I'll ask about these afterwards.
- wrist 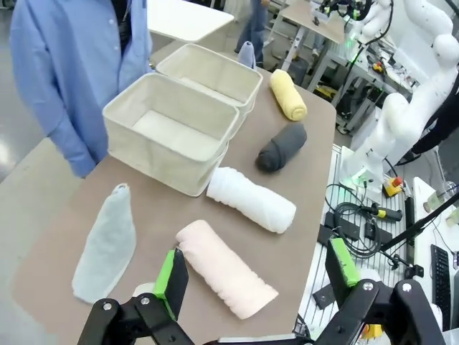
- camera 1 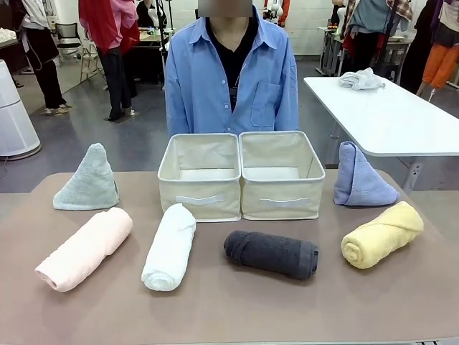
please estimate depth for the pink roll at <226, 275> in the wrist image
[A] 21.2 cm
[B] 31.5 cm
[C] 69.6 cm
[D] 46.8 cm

D

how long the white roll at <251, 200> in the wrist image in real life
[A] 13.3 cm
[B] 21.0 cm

B

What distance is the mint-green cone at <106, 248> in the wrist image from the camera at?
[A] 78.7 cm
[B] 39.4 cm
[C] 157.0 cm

B

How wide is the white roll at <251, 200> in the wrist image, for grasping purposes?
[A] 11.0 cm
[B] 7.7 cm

B

